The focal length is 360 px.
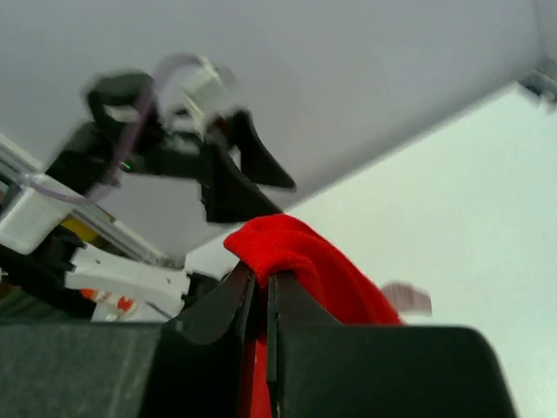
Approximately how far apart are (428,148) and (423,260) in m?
0.28

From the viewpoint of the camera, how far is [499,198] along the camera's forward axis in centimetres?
58.4

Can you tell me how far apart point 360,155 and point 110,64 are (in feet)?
1.85

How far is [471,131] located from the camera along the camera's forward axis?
2.335 feet

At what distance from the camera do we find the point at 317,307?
86 mm

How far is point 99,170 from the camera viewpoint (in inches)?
17.04

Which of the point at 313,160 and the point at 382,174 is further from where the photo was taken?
the point at 313,160

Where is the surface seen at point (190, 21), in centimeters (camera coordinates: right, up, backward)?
(-15.8, 33.8, -66.0)

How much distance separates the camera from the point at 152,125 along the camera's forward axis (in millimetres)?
404

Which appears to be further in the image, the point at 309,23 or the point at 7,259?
the point at 309,23

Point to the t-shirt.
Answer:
(297,252)

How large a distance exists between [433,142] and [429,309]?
380 millimetres

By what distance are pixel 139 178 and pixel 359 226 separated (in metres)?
0.53

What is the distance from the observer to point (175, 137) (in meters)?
0.41

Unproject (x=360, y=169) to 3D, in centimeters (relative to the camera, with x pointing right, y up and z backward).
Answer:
(18.9, 9.0, -83.5)

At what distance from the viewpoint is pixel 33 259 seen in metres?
0.54

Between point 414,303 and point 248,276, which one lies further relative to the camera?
point 414,303

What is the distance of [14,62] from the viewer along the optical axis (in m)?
0.68
